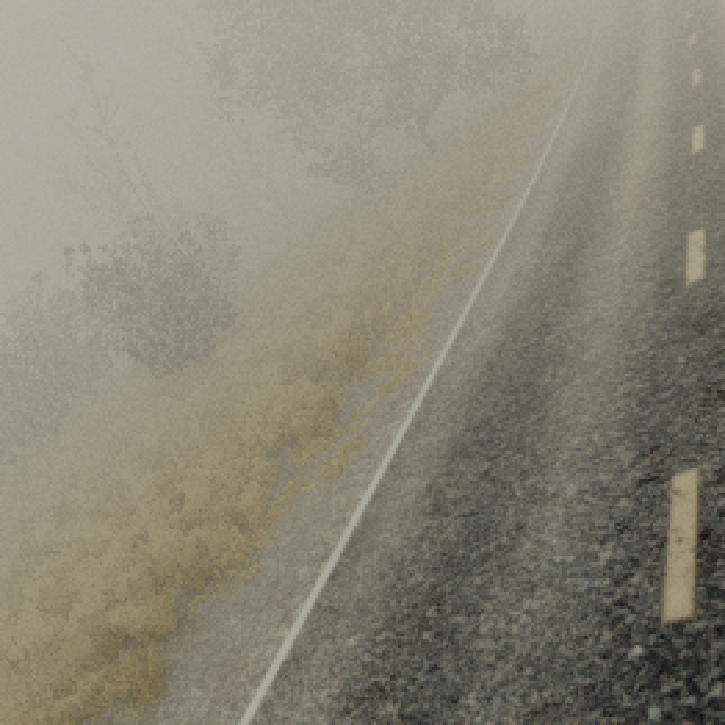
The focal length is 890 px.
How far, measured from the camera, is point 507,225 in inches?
690

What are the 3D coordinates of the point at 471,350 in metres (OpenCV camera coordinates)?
(1.39, -0.15, 11.94)

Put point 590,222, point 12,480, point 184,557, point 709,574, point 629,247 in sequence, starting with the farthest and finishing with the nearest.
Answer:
point 12,480
point 590,222
point 629,247
point 184,557
point 709,574

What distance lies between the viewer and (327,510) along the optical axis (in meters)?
10.5

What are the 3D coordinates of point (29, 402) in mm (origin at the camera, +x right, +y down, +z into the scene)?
(-11465, 1391, 29200)

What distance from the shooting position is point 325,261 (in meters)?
26.2

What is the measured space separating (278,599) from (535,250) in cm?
760

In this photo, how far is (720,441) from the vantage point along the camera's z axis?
656 cm

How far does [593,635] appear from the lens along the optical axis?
5.49 m

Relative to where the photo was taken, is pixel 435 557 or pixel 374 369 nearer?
pixel 435 557

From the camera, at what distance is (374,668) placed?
21.6 ft

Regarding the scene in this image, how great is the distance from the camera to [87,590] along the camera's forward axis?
12594 mm

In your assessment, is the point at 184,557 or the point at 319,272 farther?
the point at 319,272

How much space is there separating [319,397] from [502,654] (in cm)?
836

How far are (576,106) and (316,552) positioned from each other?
19.1 meters

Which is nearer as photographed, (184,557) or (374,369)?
(184,557)

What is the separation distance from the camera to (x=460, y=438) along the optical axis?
9472mm

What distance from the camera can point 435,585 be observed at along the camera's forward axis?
711 cm

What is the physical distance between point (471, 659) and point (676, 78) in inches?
656

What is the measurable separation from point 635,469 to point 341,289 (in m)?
14.7

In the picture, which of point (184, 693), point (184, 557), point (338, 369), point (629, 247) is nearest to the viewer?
point (184, 693)

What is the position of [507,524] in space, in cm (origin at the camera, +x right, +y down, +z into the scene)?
(113, 131, 726)

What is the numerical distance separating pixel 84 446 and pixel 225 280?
1093 centimetres
